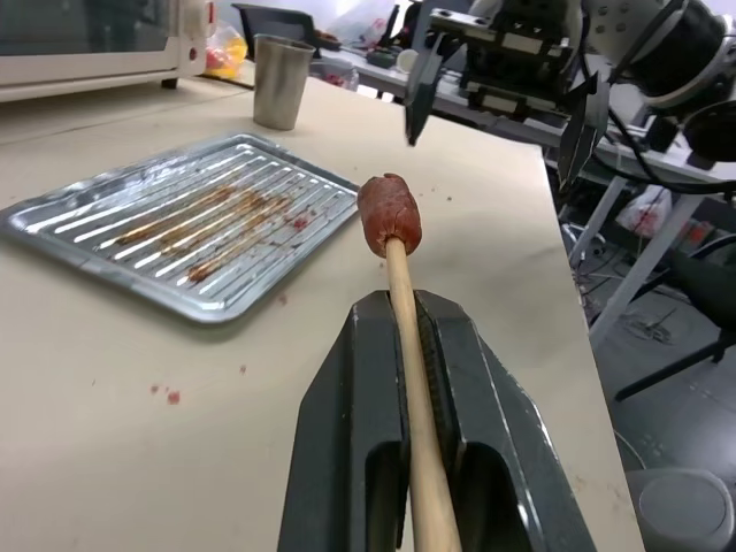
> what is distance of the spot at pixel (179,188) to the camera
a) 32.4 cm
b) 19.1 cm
a
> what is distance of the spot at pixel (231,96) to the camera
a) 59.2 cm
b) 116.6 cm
a
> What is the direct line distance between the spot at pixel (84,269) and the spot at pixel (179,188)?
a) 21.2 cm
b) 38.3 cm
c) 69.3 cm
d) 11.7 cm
d
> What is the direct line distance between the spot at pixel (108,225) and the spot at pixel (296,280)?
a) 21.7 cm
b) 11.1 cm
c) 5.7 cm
b
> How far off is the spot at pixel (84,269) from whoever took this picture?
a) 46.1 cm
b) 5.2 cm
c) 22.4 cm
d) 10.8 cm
c
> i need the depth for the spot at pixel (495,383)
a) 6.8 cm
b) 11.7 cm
a
